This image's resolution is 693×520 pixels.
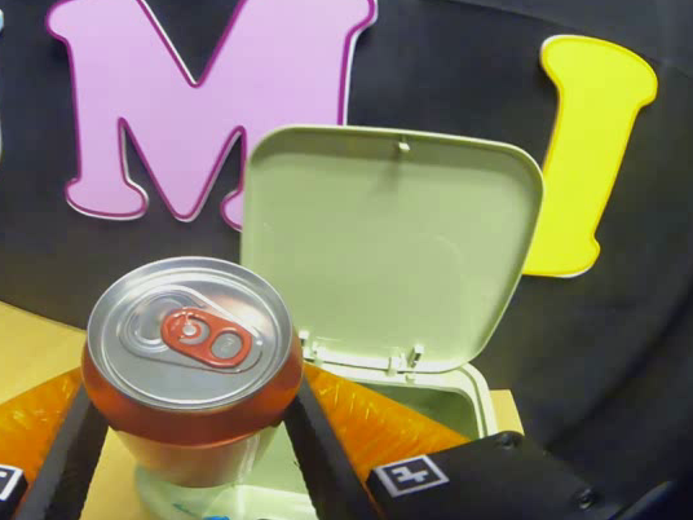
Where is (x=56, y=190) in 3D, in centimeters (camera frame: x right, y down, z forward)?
(-35.2, -9.0, 41.3)

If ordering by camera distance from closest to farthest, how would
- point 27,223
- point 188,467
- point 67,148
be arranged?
point 188,467 → point 67,148 → point 27,223

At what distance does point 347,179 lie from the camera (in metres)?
0.249

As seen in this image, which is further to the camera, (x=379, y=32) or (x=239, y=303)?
(x=379, y=32)

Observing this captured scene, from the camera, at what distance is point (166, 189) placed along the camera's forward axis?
0.411m

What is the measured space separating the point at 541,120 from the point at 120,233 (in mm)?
497

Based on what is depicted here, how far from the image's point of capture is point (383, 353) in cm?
30.8

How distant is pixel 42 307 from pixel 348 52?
0.689 m

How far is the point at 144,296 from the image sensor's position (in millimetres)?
97

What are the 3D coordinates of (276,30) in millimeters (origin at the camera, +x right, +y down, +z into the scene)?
(-48, -231, 318)

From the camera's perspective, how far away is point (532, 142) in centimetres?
37.6

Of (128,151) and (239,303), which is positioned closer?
(239,303)

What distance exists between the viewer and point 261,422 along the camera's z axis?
100mm

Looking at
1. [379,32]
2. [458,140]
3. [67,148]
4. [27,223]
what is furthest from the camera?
[27,223]

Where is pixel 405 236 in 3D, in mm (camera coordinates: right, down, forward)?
(38, -16, 265)

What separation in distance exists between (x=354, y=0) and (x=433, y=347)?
1.071 feet

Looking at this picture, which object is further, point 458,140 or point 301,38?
point 301,38

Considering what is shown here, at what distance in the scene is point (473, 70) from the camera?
13.39 inches

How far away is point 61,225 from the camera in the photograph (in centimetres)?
44.8

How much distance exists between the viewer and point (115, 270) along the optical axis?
49.3 cm

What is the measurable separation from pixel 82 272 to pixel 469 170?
523 millimetres

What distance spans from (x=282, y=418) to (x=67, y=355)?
64.5cm

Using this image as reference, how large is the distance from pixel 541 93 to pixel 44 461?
0.448 meters
